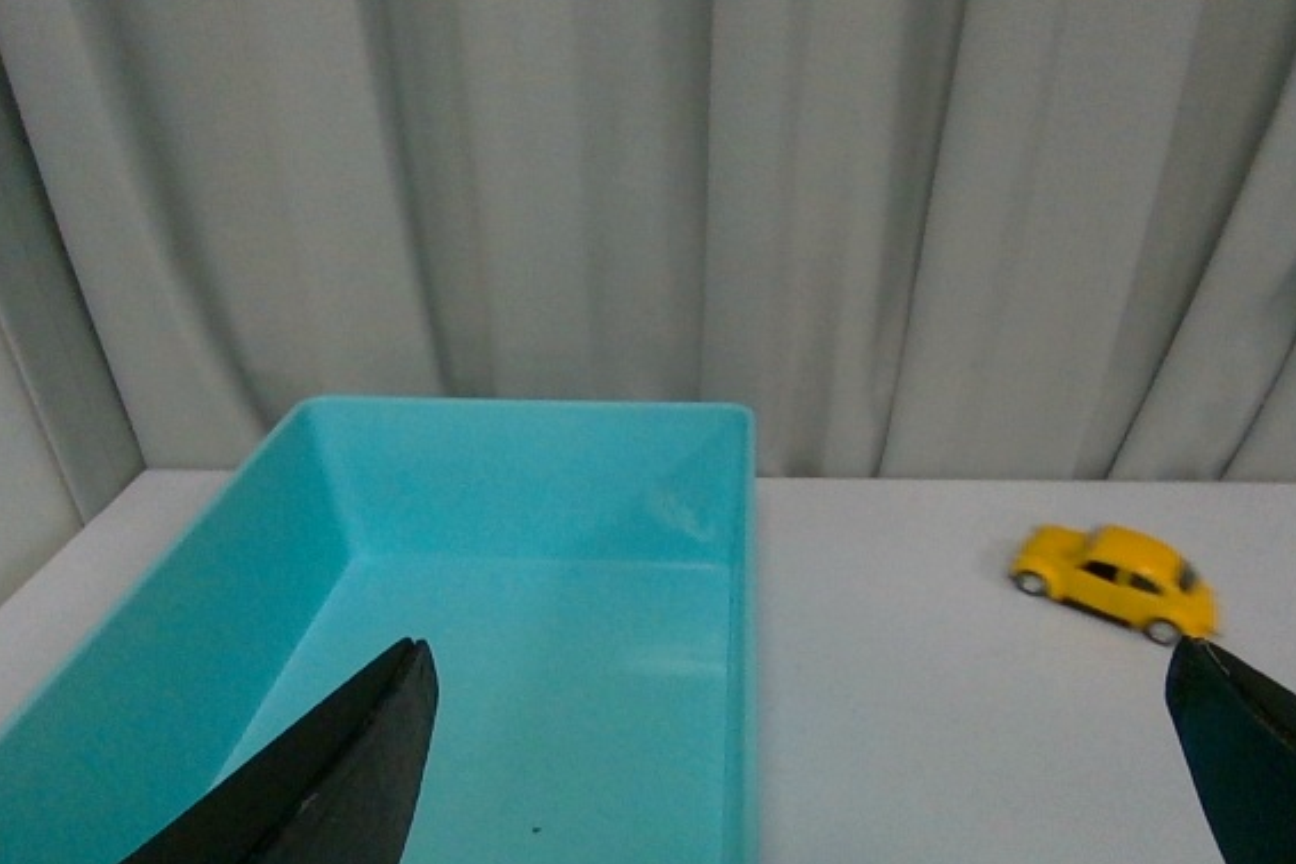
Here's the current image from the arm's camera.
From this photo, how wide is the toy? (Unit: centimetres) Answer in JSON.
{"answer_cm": 4.9}
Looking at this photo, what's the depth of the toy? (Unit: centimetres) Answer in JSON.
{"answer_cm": 48.0}
